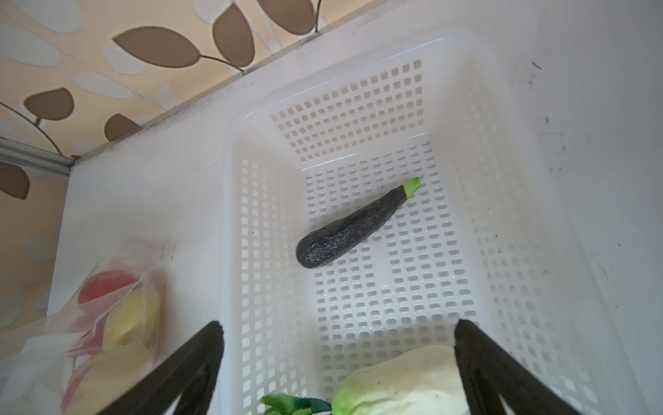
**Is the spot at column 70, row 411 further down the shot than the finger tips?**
Yep

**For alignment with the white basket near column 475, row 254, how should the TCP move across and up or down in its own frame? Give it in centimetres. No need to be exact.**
Right by 14cm; down by 7cm

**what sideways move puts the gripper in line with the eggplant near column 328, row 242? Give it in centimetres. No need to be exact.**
Left by 1cm

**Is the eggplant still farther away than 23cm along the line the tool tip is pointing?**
Nope

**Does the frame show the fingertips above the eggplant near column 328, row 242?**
Nope

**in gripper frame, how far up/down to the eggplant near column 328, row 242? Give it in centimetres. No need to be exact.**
Down by 7cm

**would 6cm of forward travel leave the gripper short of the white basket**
Yep

